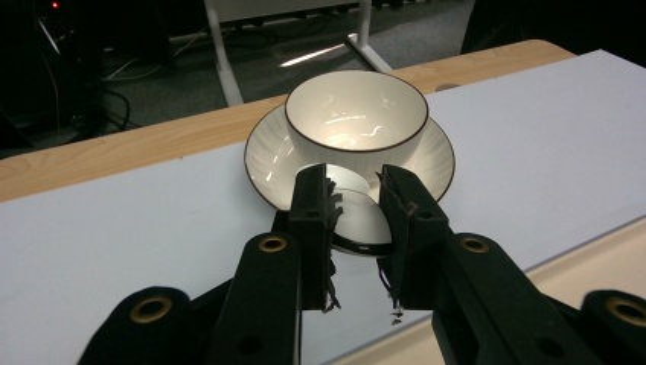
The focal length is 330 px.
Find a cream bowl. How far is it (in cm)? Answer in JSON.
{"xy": [355, 110], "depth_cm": 31.1}
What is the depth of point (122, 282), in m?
0.24
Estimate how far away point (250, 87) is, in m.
1.56
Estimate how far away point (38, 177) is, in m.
0.34
